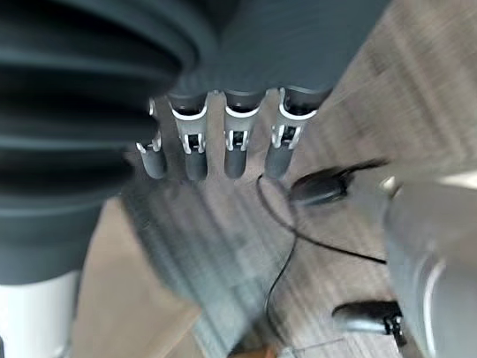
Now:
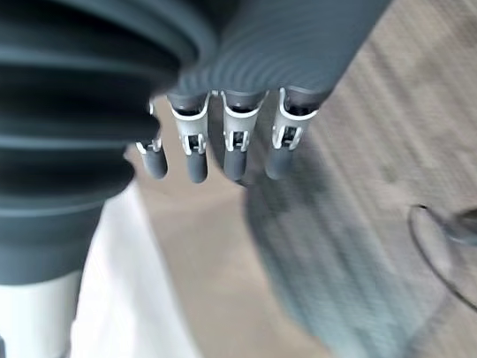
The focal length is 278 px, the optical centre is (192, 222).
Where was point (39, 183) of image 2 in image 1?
on the gripper
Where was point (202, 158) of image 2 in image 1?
on the gripper
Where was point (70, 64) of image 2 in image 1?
on the gripper
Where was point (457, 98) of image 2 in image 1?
hidden
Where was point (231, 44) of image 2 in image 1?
on the gripper
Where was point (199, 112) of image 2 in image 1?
on the gripper
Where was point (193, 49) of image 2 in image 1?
on the gripper
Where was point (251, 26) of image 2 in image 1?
on the gripper
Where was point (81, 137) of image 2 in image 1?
on the gripper
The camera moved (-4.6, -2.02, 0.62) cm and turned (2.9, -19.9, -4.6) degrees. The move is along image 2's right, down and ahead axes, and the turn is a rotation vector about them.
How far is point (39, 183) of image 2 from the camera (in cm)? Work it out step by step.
Same point in image 1: it moves with the camera, so can't triangulate
Depth ~ 5.3 cm
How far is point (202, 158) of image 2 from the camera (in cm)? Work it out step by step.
Same point in image 1: it moves with the camera, so can't triangulate
Depth ~ 16.8 cm
